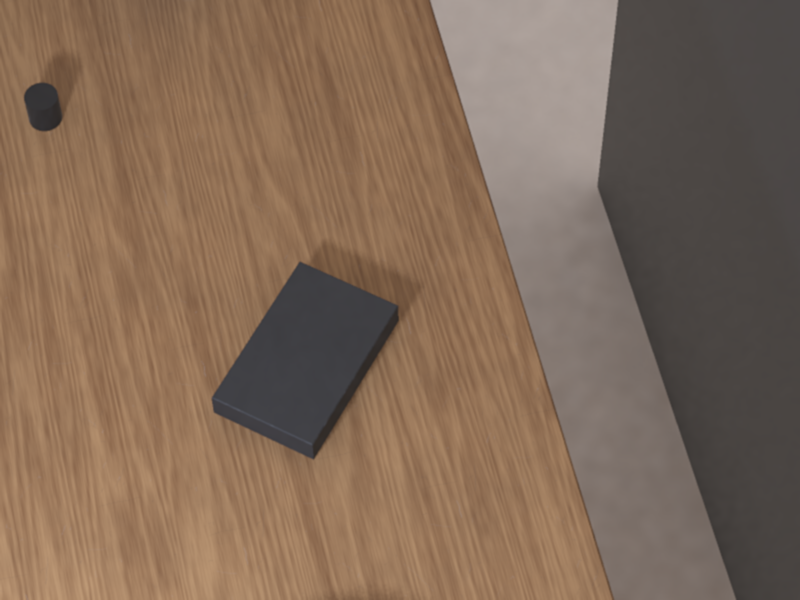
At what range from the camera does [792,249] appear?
88.92 inches

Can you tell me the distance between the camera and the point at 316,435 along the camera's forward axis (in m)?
1.86

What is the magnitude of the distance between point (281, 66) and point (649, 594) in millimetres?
979

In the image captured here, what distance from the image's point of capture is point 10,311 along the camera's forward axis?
1947mm

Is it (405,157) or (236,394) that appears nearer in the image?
(236,394)

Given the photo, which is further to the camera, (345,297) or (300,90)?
(300,90)

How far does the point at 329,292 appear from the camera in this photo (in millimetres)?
1924

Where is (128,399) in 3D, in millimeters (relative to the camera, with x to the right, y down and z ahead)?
(-214, 78, 1904)

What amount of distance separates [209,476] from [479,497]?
209mm

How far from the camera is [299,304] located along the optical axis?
75.52 inches

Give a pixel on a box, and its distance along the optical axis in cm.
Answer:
(305, 360), 189.2 cm

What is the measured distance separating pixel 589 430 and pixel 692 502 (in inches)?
5.98

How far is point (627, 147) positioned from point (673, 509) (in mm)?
431

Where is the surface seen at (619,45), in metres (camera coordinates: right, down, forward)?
(0.254, -0.294, 2.794)

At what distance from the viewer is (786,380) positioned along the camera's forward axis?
7.788 ft

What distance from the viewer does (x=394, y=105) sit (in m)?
2.05

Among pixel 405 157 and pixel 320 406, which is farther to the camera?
pixel 405 157

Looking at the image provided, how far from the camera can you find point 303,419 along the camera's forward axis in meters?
1.86
